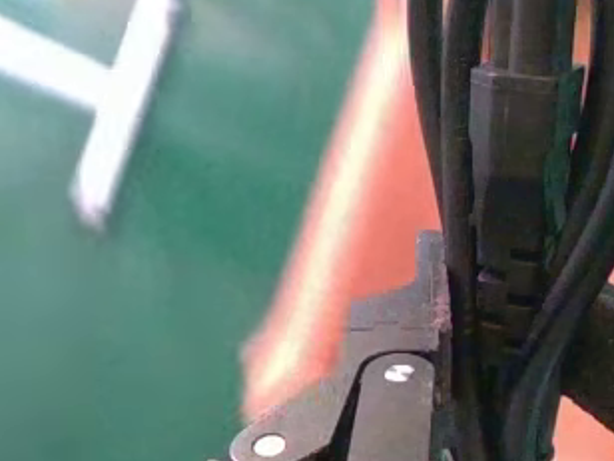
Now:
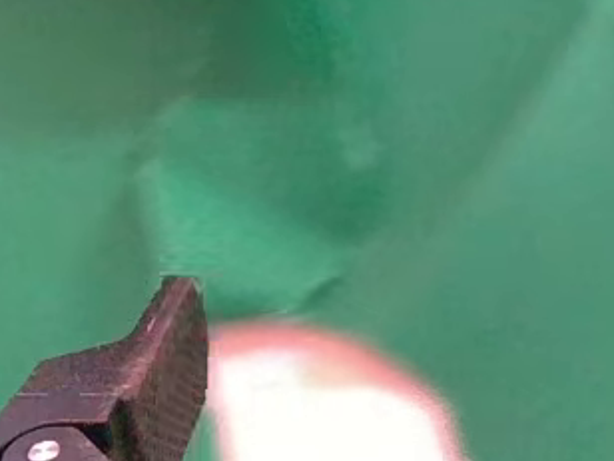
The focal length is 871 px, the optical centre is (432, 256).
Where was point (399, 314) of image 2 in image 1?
out of view
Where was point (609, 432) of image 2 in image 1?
out of view
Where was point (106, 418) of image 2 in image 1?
on the gripper
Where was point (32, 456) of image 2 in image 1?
on the gripper
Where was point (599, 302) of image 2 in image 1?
out of view
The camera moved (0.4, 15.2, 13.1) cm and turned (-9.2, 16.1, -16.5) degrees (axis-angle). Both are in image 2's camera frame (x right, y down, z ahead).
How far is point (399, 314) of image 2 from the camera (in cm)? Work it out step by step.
Match in image 1: out of view, so can't triangulate
Depth ≈ 23.5 cm
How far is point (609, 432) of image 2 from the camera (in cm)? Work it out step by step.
Match in image 1: out of view, so can't triangulate
Depth ≈ 22.3 cm
